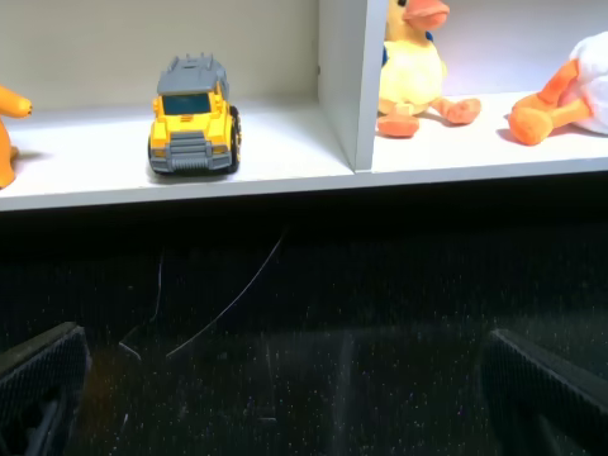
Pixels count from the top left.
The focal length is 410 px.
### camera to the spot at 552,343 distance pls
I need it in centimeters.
about 28.8 centimeters

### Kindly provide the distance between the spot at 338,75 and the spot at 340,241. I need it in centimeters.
about 14.4 centimeters

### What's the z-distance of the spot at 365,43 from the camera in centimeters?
about 25.0 centimeters

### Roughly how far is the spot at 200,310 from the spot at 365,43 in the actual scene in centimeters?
about 21.5 centimeters

